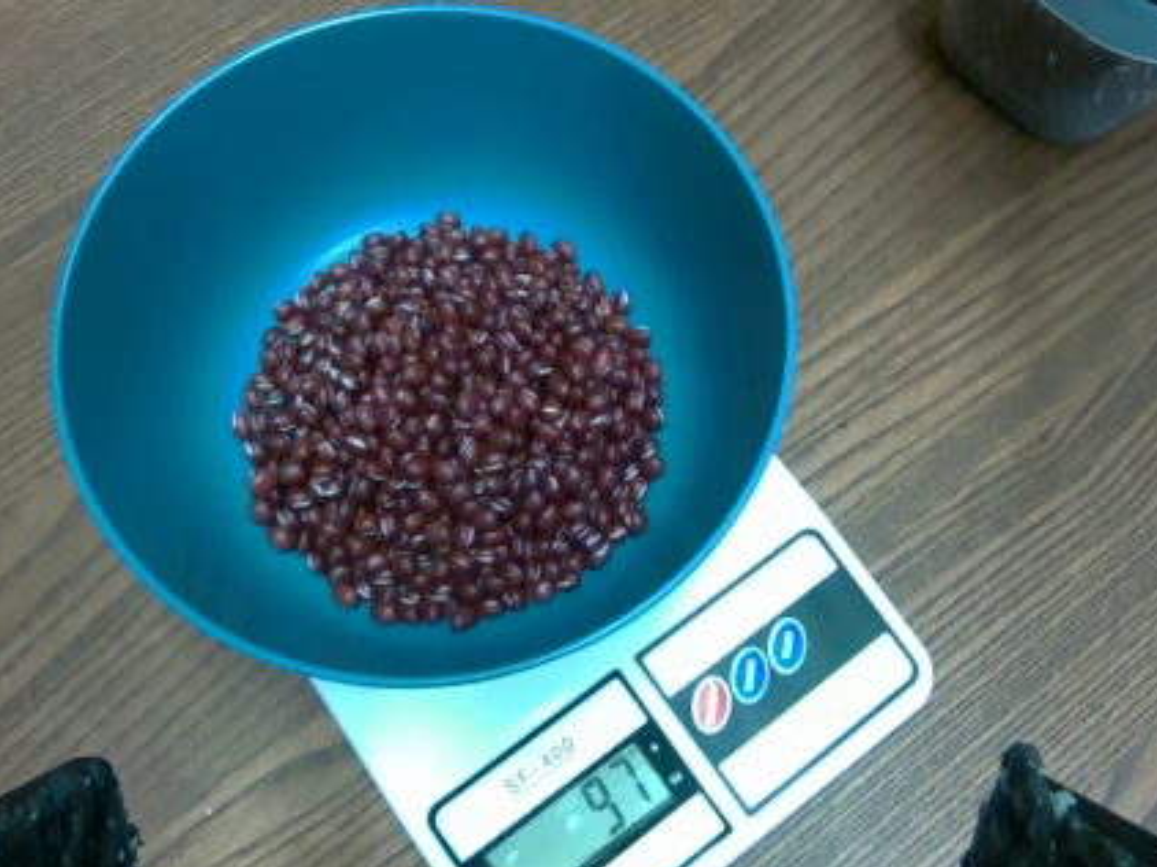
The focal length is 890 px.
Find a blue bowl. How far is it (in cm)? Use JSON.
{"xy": [401, 113], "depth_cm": 24.7}
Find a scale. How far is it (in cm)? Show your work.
Position in the image: (582, 777)
Edges: (419, 851), (861, 565)
Size in pixels = sqrt((861 - 419)^2 + (851 - 565)^2) = 526 px
Physical size: about 15.4 cm
Distance from the camera = focal length * physical size / size in pixels = 890 * 15.4 / 526 = 26.1 cm
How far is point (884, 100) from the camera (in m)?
0.342
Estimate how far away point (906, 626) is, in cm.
26.8
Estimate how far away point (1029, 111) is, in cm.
31.8
